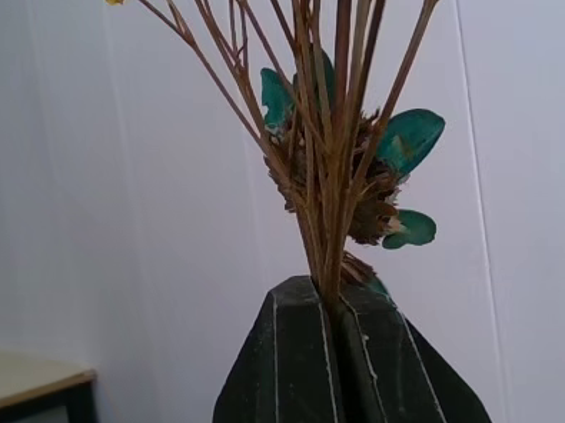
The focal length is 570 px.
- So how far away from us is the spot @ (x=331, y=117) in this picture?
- About 9.4cm.
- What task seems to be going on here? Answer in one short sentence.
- The gripper is holding a bunch of dried or artificial flowers by the stems, perhaps to move or arrange them.
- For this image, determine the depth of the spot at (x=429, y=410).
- About 6.3cm.
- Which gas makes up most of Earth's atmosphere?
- Nitrogen
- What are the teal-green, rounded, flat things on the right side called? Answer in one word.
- Leaves
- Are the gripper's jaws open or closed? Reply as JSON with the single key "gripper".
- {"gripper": "closed"}
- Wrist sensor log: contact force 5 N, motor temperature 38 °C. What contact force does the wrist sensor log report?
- 5 N
